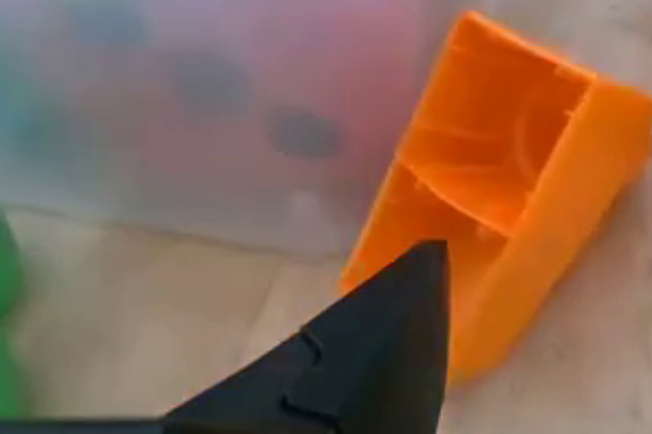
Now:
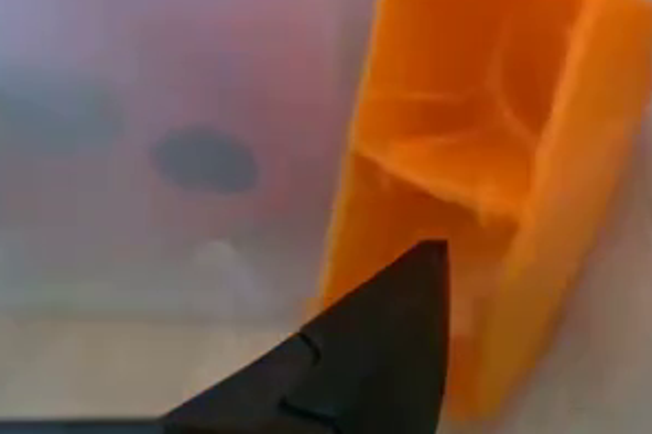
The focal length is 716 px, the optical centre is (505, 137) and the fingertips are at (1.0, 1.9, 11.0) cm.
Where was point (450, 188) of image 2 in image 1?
[462, 206]
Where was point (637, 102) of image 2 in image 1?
[620, 164]
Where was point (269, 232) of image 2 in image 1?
[344, 189]
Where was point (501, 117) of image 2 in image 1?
[515, 159]
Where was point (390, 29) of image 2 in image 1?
[445, 80]
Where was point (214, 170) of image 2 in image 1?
[309, 143]
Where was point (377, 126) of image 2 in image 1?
[420, 149]
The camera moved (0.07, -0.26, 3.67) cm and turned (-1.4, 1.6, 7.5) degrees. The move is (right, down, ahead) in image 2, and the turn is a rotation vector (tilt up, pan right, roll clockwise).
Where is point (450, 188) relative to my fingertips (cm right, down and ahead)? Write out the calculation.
In image 1: (462, 206)
Lens distortion: small
With the camera's turn undone = (462, 206) rotated by (1.4, -1.6, -7.5) degrees = (450, 195)
Shift in y = 195 - 188 = 7 px, too small to triangulate
Depth ≈ 9.7 cm
Right of the camera = (x - centre x) * depth / focal length = (450 - 505) * 9.7 / 716 = -0.7 cm
Down from the camera = (y - centre y) * depth / focal length = (188 - 137) * 9.7 / 716 = 0.7 cm
Offset = (right, down, depth) - fingertips = (-0.7, 0.7, 9.7) - (1.0, 1.9, 11.0) = (-1.7, -1.2, -1.3) cm
Between the fingers? maybe
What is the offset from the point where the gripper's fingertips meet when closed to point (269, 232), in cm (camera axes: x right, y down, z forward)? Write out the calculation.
In image 1: (344, 189)
Lens distortion: small
With the camera's turn undone = (344, 189) rotated by (1.4, -1.6, -7.5) degrees = (330, 194)
Shift in x = 330 - 269 = 61 px
Pixels from centre = 330 - 505 = -175 px
Depth = (focal length * move right - pixels from centre * move ahead) / shift = (716 * 0.07 - (-175) * 3.67) / 61 = (50.12 - (-642.25)) / 61 = 692.37 / 61 = 11.4 cm
Right of the camera = (x - centre x) * depth / focal length = (269 - 505) * 11.4 / 716 = -3.8 cm
Down from the camera = (y - centre y) * depth / focal length = (232 - 137) * 11.4 / 716 = 1.5 cm
Offset = (right, down, depth) - fingertips = (-3.8, 1.5, 11.4) - (1.0, 1.9, 11.0) = (-4.8, -0.4, 0.4) cm
Between the fingers? maybe
